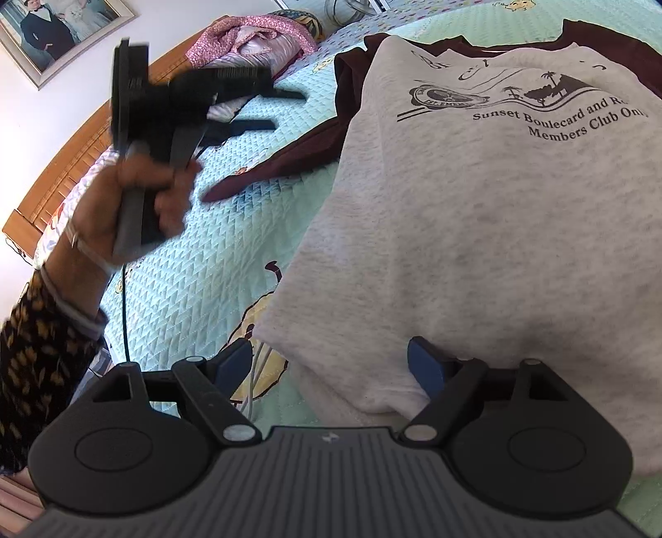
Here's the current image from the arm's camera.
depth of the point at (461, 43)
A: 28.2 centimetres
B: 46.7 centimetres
A: 28.2 centimetres
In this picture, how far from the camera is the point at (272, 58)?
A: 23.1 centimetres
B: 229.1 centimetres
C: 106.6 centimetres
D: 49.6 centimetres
C: 106.6 centimetres
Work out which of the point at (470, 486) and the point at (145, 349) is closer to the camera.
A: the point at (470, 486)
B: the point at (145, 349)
A: the point at (470, 486)
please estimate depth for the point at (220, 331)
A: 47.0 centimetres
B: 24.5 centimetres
B: 24.5 centimetres
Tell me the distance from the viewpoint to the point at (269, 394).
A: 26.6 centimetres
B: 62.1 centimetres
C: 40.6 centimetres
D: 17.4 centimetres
D: 17.4 centimetres
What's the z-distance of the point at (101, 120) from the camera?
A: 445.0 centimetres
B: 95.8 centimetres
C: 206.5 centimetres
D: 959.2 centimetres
B: 95.8 centimetres
